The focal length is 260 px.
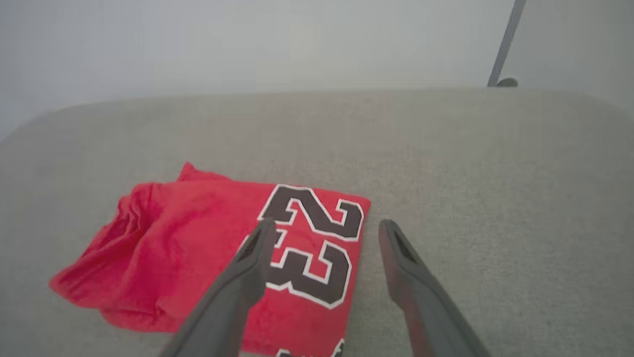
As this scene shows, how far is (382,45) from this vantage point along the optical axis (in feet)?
1.657

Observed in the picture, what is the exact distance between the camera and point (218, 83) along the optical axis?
2.088 ft

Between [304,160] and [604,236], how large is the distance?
11.18 inches

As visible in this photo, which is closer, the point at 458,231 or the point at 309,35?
the point at 458,231

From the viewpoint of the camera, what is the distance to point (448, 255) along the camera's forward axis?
8.18 inches

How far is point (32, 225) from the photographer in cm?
30.0

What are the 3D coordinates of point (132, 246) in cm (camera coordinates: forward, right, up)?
(22.0, -15.8, -5.8)

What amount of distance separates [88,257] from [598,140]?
0.516 metres

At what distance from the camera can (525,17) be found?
426 millimetres

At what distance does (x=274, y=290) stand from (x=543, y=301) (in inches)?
7.63

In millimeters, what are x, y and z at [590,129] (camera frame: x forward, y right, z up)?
(289, 326, 59)

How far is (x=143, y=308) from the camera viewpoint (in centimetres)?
18.8

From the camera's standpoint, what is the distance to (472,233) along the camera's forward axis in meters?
0.218

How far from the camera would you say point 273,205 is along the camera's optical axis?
222 mm

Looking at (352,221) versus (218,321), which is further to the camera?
(352,221)

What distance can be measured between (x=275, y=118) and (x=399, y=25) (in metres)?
0.310

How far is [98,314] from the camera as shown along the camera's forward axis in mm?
222

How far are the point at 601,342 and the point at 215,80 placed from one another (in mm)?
733

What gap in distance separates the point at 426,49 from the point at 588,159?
339mm

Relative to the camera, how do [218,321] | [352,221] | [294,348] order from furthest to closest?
[352,221] > [294,348] > [218,321]

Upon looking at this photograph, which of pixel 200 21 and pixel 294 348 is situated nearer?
pixel 294 348

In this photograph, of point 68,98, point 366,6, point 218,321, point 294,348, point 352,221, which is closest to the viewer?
point 218,321

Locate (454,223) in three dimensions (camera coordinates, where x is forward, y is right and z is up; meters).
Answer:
(0.226, 0.121, -0.040)
